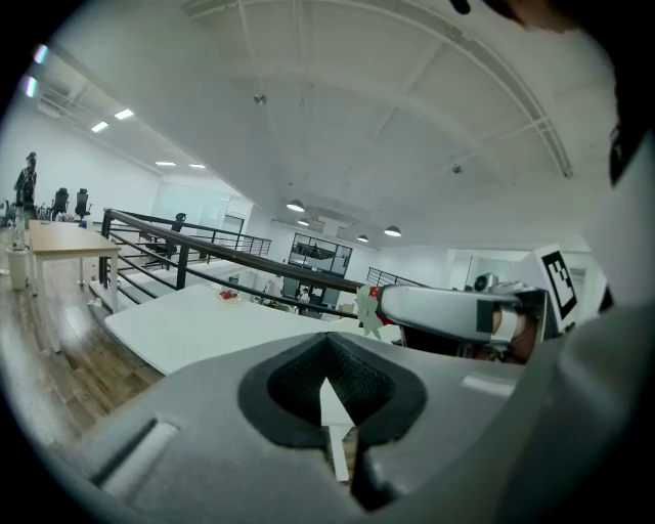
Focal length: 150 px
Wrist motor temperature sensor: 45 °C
Could you estimate how far the point at (226, 296) is from the camera? Use a full sentence.
The distance between the lens and the point at (226, 296) is 0.78 metres.
Is the spot at (217, 269) farther from the camera than the spot at (297, 216)?
no
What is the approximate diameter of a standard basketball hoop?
About 46 centimetres (18 inches)
Estimate how far from the lens the spot at (206, 204) is. Use a full sentence.
The spot at (206, 204) is at a depth of 4.83 metres.
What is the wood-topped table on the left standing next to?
The wood-topped table is standing next to a dark metal railing.
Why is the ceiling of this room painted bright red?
It is not red; it is white.
Give the depth of the spot at (439, 203) relative to the camera. Use a full sentence.
The spot at (439, 203) has a depth from the camera of 3.78 metres.
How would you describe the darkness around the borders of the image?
Heavy, rounded fisheye vignetting
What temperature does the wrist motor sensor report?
The wrist motor sensor reports a temperature of 45 °C.
